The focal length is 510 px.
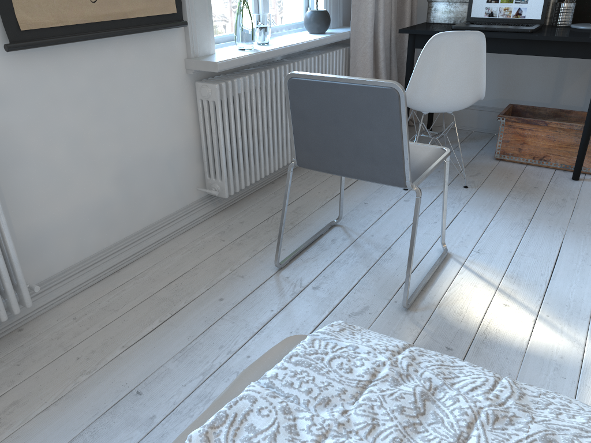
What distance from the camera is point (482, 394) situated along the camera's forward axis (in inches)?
26.6

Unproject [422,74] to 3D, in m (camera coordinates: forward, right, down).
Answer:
(2.52, 0.63, -0.77)

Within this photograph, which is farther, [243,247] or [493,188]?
[493,188]

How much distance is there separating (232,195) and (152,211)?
0.53 m

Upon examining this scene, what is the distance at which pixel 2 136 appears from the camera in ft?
5.37

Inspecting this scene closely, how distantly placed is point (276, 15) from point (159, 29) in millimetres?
1082

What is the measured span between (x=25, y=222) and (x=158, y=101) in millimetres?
736

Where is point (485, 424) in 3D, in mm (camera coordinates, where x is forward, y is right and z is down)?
(626, 232, 238)

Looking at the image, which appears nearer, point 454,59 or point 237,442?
point 237,442

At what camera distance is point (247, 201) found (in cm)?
270

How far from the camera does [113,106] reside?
1.97 m

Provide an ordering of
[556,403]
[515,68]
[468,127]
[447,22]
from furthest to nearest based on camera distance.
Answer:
[468,127] > [515,68] > [447,22] > [556,403]

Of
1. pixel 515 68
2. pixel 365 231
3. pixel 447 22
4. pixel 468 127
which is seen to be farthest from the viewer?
pixel 468 127

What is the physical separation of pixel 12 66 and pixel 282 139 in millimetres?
1441

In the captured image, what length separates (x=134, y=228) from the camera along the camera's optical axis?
7.25 ft

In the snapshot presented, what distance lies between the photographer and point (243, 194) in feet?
9.04

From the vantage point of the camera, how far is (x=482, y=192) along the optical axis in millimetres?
2752

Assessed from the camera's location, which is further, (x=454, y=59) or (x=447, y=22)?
(x=447, y=22)

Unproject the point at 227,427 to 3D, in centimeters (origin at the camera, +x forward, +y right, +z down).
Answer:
(63, -8, 24)

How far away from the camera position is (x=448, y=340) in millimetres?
1681

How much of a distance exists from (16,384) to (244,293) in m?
0.79

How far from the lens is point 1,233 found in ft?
5.23

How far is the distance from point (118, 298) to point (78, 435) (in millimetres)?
642
